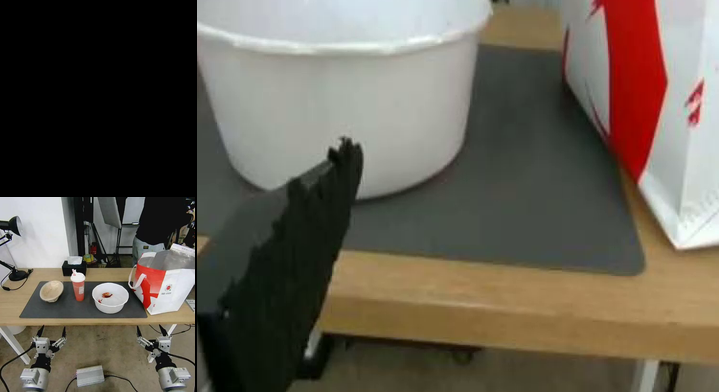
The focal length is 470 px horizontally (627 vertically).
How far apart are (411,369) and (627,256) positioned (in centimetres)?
105.3

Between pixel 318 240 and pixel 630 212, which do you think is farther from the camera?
pixel 630 212

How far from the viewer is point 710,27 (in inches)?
9.75

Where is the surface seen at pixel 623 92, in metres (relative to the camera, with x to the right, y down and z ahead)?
(0.118, -0.055, 0.316)

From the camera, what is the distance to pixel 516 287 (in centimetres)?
28.4

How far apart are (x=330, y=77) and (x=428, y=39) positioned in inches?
2.38

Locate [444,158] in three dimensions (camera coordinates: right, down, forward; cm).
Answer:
(-0.9, -2.3, 36.7)

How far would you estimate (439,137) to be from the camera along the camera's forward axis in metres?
0.348

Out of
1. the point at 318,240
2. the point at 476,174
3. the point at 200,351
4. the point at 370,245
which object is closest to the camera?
the point at 200,351

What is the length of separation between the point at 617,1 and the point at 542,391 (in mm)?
1043

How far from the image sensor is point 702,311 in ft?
0.861

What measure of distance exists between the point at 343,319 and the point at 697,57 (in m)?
0.237

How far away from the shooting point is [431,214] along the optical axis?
338 mm

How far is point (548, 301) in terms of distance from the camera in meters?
0.274

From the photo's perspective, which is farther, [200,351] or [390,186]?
[390,186]

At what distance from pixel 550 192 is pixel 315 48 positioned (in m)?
0.187

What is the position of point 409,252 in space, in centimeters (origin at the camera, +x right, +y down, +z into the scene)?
(-3.0, 2.7, 30.7)

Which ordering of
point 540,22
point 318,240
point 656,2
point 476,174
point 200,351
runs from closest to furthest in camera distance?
point 200,351 → point 318,240 → point 656,2 → point 476,174 → point 540,22

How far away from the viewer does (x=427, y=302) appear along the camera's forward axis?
275 millimetres

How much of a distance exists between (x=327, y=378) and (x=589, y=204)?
1069mm

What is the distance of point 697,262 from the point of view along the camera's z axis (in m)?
0.294

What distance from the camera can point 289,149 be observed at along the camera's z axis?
1.033ft

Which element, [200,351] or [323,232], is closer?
[200,351]
